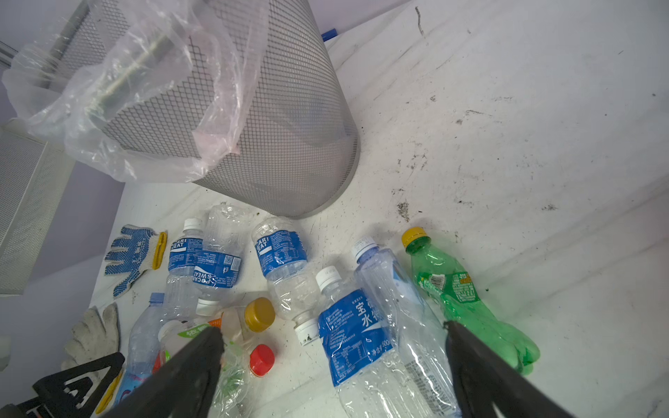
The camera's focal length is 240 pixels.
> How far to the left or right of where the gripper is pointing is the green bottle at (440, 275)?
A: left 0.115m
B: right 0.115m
B
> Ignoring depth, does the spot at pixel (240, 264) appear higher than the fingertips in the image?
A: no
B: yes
B
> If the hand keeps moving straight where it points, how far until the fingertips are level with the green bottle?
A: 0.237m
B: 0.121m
B
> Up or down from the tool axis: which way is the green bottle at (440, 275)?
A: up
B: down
B
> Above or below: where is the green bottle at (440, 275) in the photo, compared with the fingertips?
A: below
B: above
B
